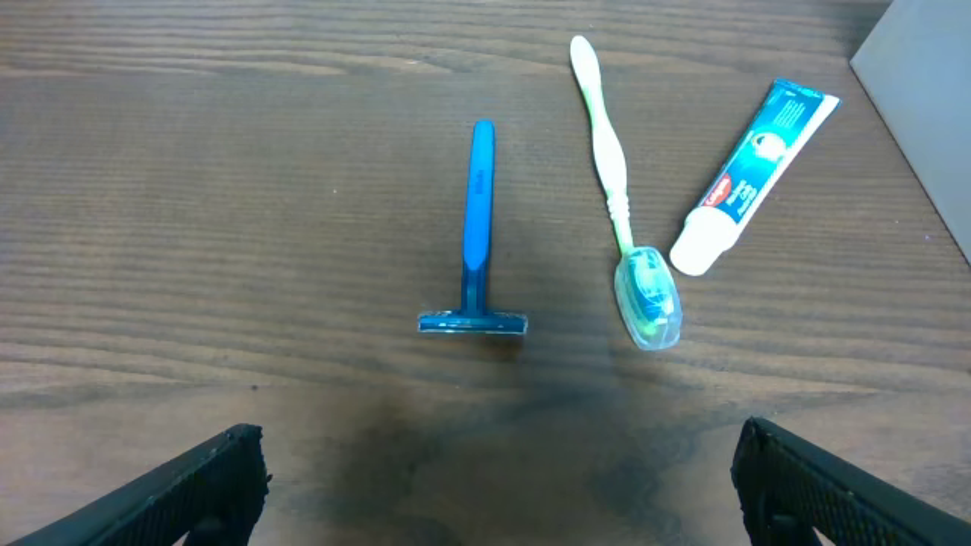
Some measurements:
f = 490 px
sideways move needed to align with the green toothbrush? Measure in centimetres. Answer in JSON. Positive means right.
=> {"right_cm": 6.0}
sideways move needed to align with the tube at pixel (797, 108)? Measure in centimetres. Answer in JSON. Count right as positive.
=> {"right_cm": 15.2}
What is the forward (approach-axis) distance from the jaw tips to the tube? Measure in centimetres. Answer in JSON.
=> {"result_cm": 18.1}
